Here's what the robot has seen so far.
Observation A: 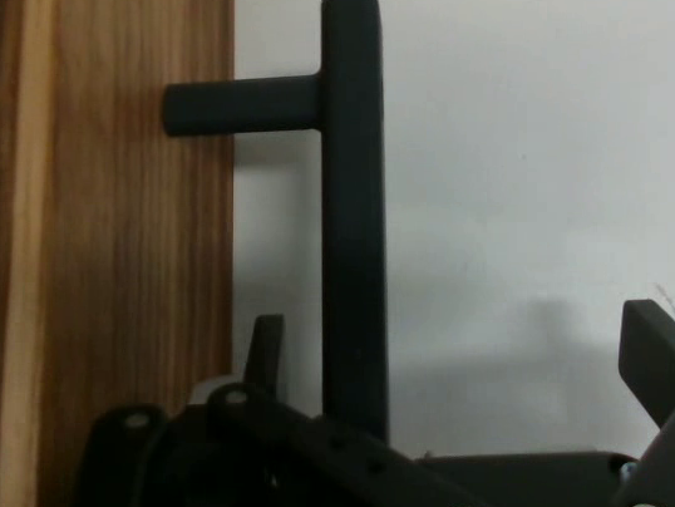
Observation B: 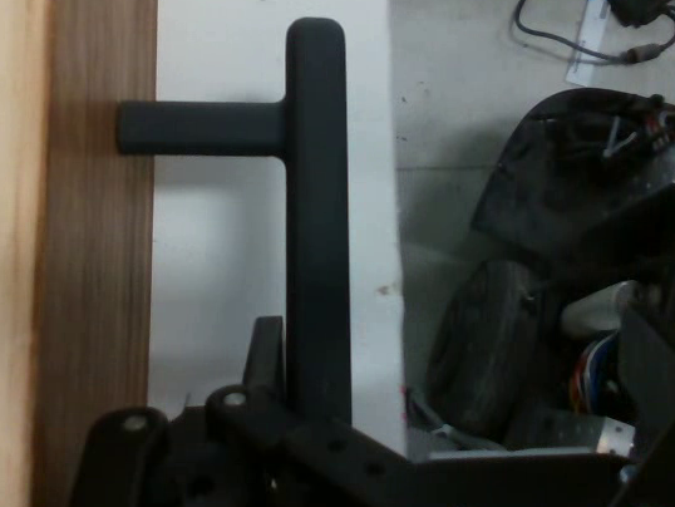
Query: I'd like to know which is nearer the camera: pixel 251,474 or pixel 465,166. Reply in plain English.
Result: Pixel 251,474 is the nearer one.
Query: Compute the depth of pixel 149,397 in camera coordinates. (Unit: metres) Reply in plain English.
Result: Estimated at 0.233 m.
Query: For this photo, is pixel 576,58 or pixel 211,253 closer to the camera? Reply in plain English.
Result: Pixel 211,253, it seems.
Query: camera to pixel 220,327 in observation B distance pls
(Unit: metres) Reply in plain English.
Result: It's roughly 0.237 m from the lens.
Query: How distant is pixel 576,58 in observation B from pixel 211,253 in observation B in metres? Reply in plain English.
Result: Roughly 0.937 m.
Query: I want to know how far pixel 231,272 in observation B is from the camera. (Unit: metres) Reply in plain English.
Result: 0.240 m or so.
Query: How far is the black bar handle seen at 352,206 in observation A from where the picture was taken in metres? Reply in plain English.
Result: Approximately 0.168 m.
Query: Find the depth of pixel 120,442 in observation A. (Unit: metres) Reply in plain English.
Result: The camera is 0.121 m from pixel 120,442 in observation A.
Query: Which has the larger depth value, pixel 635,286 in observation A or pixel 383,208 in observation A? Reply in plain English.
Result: Pixel 635,286 in observation A, by depth.
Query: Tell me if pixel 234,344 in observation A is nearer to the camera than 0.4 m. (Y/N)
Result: Y
